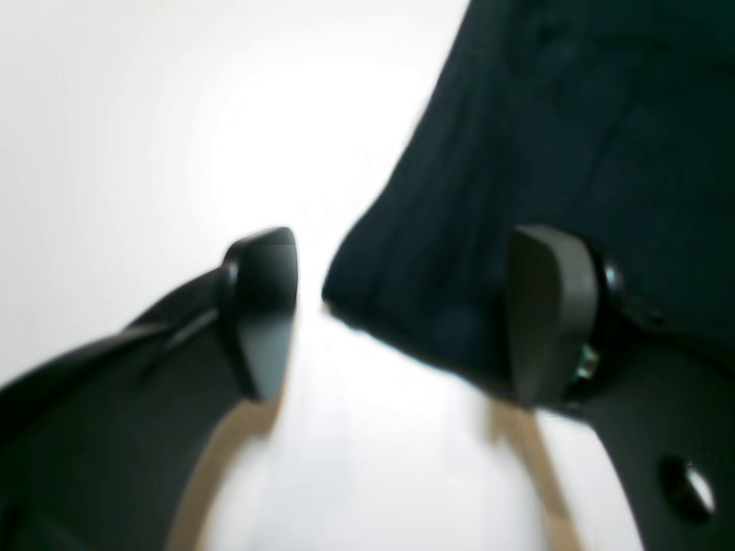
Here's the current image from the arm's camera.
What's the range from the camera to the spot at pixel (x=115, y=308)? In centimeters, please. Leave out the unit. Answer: 14.9
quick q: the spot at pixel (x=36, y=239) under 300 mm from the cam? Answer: Yep.
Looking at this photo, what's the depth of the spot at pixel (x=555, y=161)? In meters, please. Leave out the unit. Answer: 0.142
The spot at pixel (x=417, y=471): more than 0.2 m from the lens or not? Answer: Nope.
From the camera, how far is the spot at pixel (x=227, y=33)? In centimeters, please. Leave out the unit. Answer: 19.4
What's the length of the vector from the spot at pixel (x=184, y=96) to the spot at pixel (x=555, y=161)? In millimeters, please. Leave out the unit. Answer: 152
